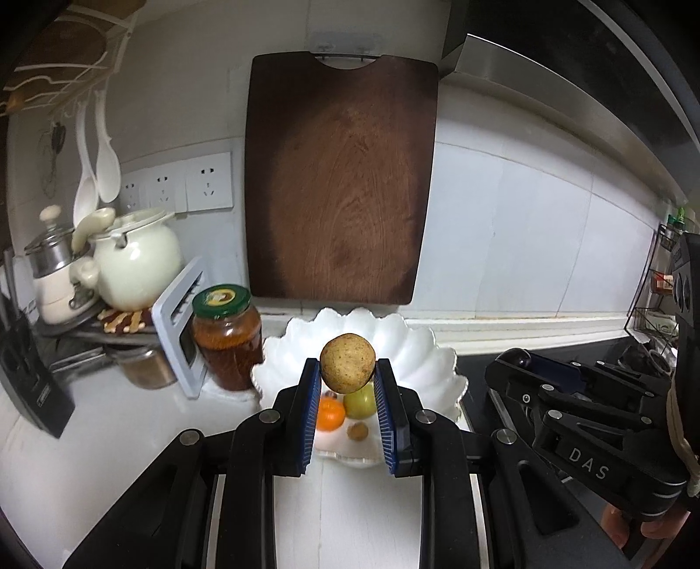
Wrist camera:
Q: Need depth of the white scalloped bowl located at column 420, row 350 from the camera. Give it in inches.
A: about 16.4 in
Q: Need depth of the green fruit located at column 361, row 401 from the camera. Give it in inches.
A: about 12.5 in
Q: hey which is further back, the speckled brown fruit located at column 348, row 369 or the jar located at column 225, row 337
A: the jar
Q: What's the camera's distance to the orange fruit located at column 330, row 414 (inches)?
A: about 12.0 in
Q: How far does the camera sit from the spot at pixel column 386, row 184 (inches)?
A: about 13.7 in
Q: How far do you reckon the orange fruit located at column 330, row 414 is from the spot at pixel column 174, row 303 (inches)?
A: about 9.5 in
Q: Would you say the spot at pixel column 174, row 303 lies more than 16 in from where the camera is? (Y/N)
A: N
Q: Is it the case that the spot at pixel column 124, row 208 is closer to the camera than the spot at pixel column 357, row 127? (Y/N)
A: N
